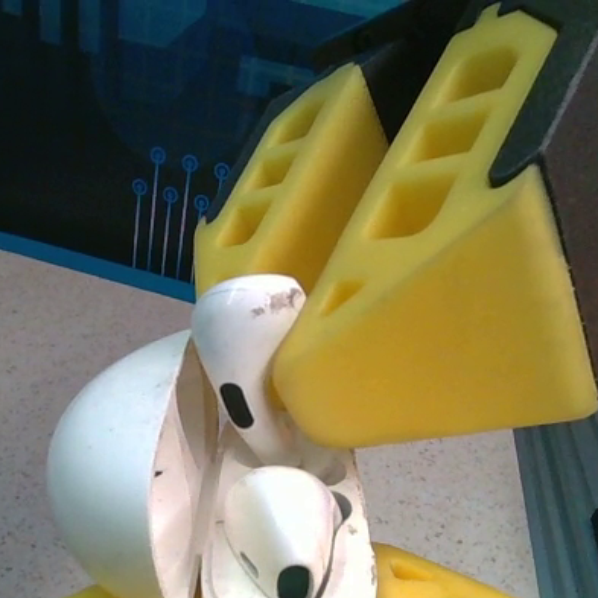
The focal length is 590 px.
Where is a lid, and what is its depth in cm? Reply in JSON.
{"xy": [133, 445], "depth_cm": 6.1}
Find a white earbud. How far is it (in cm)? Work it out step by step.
Location: (244, 315)
Edges: (243, 441), (249, 275)
Span in pixels = sqrt((249 - 243)^2 + (441 - 275)^2) = 166 px
Actual span: about 2.2 cm
Distance from the camera = focal length * actual span / span in pixels = 590 * 2.2 / 166 = 7.8 cm
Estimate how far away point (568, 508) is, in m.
0.461
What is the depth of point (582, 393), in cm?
7.5
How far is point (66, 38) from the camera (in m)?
0.600
